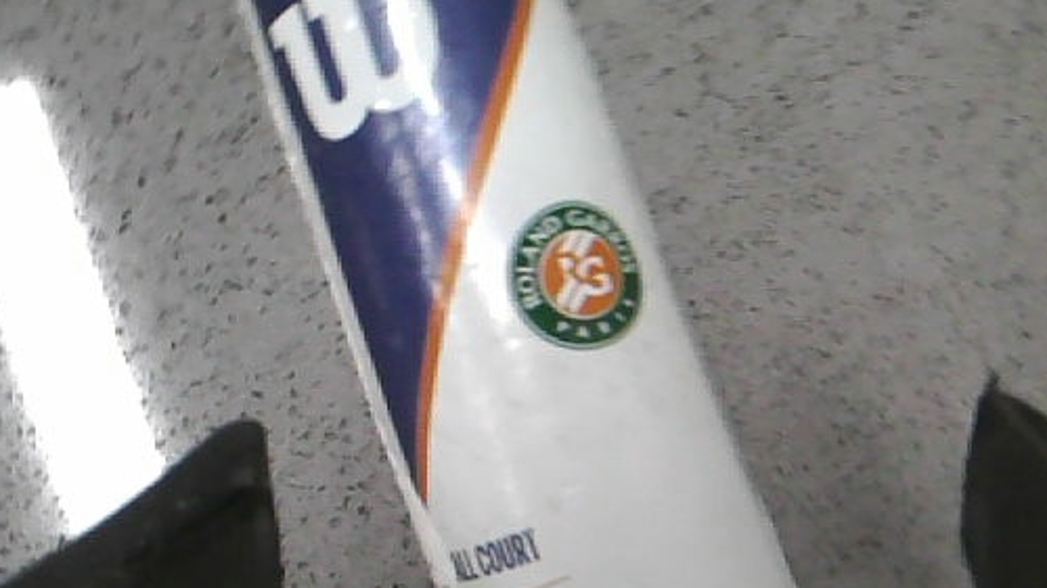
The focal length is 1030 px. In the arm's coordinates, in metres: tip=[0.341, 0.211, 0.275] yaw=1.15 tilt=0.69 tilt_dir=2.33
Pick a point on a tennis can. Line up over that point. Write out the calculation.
Tennis can: pixel (597, 534)
Spot straight below the gripper: (502, 490)
Gap right in the image ≈ 0.018 m
Gap up in the image ≈ -0.008 m
Image right, in the arm's axes = (cos(yaw), sin(yaw)) = (cos(1.15), sin(1.15)) = (0.408, 0.913)
Image up, in the arm's axes = (-sin(yaw), cos(yaw)) = (-0.913, 0.408)
Move = gap right · image right + gap up · image up = 0.018 · (0.408, 0.913) + (-0.008) · (-0.913, 0.408) = (0.015, 0.013) m
Goal = tip + move = (0.341, 0.211) + (0.015, 0.013) = (0.356, 0.224) m
Distance to move = √(0.015² + 0.013²) = 0.01985 m
Lined up before moving (within 0.02 m)? 0.01985 < 0.02, so yes
